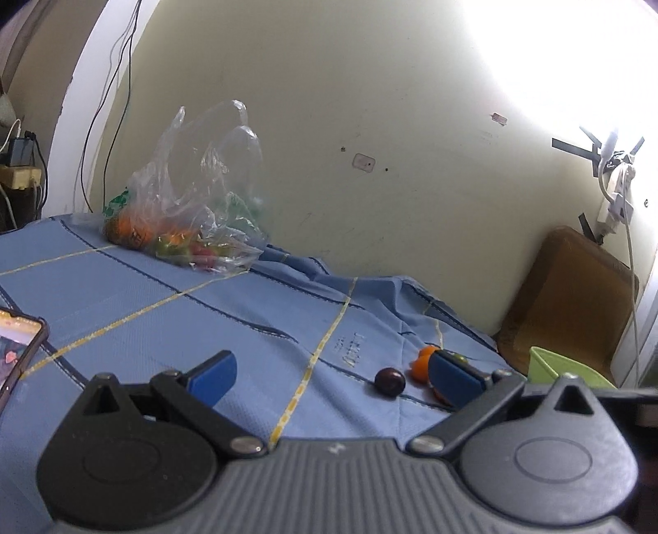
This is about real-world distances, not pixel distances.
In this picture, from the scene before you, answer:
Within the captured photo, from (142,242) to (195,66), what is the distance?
0.37 m

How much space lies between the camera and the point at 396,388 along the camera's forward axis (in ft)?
0.81

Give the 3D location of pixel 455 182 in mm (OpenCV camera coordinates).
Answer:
(197, -165, 465)

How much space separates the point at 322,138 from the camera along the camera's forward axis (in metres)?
0.46

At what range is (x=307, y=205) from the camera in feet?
1.62

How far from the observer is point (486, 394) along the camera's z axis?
0.259 ft

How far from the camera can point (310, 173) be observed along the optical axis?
1.577ft

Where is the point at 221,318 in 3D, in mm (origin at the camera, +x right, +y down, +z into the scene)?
(-109, 34, 277)

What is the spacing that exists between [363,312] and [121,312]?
11.71 inches

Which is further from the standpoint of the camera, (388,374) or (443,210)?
(443,210)

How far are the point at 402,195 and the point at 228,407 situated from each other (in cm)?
41.6

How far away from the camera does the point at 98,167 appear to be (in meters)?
0.49

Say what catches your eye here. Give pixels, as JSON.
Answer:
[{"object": "clear plastic bag", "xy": [184, 197]}]

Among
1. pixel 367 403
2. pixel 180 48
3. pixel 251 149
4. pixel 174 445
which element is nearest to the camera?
pixel 174 445

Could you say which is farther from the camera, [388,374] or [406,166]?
[406,166]

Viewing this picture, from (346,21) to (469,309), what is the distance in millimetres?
572

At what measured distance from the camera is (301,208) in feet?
1.63

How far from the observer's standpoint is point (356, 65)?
0.42 m
